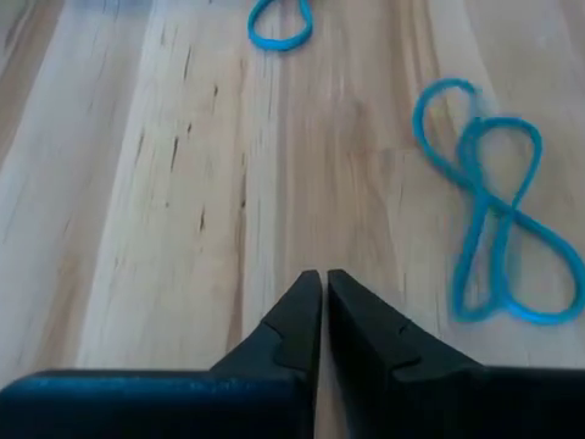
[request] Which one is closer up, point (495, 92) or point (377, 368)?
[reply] Point (377, 368).
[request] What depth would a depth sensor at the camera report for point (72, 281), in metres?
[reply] 0.113 meters.
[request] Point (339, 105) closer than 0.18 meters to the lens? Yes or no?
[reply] Yes.
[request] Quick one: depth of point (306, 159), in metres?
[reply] 0.126 meters.
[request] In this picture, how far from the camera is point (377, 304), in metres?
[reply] 0.083 meters.
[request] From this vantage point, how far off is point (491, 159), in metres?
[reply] 0.120 meters.
